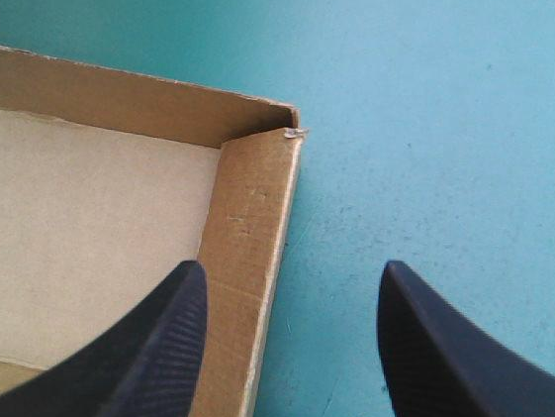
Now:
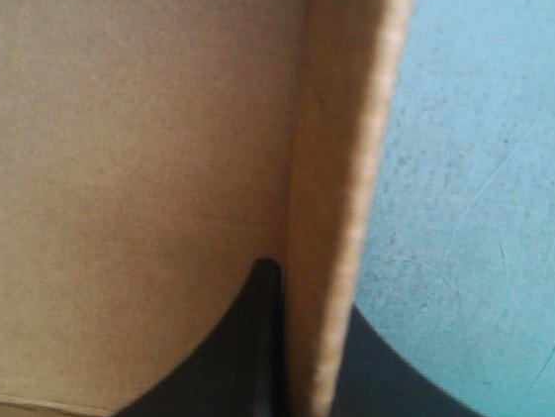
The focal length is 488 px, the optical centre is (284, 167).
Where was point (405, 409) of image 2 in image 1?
on the gripper
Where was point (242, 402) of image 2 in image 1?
on the gripper
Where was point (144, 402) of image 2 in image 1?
on the gripper
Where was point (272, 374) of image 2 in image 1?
on the gripper
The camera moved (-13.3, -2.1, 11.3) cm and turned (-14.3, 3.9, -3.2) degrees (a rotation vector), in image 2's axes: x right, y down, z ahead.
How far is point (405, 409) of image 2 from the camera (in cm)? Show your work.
Same point in image 1: it moves with the camera, so can't triangulate
Estimated depth ≈ 6.2 cm
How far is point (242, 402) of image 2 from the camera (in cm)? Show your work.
Same point in image 1: it moves with the camera, so can't triangulate
Estimated depth ≈ 6.4 cm
